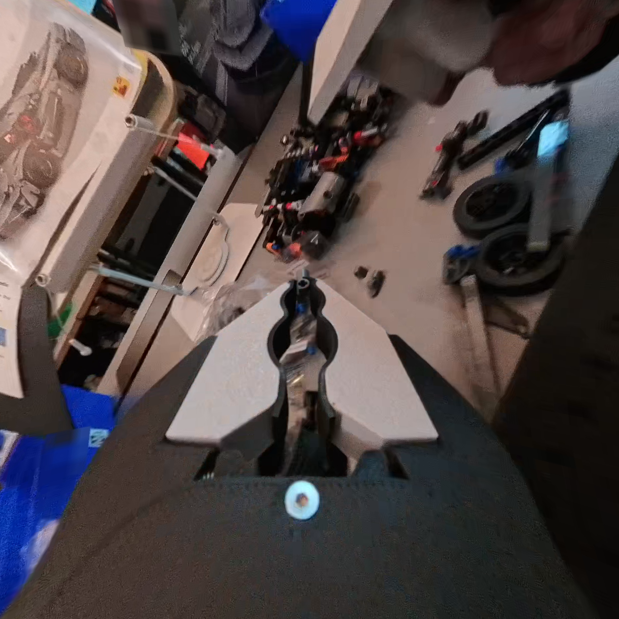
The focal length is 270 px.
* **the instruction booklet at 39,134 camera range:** 28 centimetres
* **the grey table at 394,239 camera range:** 24 centimetres
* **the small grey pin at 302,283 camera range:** 14 centimetres
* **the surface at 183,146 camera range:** 298 centimetres
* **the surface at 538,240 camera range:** 15 centimetres
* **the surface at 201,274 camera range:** 44 centimetres
